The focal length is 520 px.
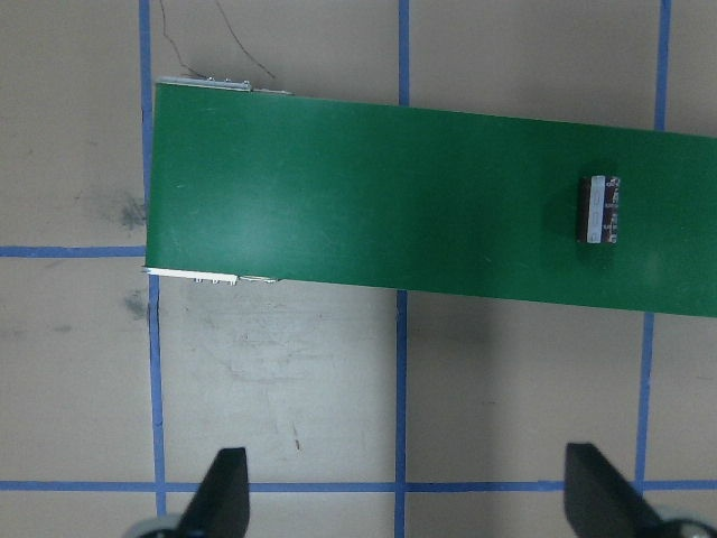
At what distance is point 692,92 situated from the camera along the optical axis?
0.489 meters

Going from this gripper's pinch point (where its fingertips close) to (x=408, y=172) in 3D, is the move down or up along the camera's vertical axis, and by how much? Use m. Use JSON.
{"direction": "up", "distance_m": 0.137}

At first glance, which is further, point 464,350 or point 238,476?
point 464,350

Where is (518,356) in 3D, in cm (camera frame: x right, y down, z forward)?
(15.2, 8.7, 50.9)

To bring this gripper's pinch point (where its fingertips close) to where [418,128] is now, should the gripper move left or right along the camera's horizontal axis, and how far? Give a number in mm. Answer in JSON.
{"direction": "right", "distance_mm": 33}

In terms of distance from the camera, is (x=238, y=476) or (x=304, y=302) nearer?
(x=238, y=476)

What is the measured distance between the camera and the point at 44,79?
0.484 meters

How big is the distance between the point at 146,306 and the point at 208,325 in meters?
0.063

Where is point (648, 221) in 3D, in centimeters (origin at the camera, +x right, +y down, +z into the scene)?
(23.8, -3.9, 43.2)

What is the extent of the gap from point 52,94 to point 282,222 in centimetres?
26.6

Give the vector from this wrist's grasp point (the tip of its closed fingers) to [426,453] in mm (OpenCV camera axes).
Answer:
(51, 126, 356)

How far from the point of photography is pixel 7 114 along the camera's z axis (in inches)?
19.14

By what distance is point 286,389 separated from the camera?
0.511 m

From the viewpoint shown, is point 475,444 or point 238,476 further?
point 475,444

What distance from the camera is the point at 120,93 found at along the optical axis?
48.6 cm

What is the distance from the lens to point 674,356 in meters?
0.510

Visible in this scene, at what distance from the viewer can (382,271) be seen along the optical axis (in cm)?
42.9

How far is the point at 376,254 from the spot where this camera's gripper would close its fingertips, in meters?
0.276

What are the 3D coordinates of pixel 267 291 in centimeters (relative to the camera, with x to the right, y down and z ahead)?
(-9.3, 2.3, 50.2)

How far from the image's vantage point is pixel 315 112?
42.0cm

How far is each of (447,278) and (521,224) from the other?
0.248 feet

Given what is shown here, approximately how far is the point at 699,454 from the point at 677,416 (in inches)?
1.85

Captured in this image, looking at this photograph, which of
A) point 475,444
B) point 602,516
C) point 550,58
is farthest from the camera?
point 475,444

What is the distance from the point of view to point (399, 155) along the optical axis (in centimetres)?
42.3

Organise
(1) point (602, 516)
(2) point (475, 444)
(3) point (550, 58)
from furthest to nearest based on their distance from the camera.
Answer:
1. (2) point (475, 444)
2. (3) point (550, 58)
3. (1) point (602, 516)

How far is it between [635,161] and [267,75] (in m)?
0.333

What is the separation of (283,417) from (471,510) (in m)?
0.211
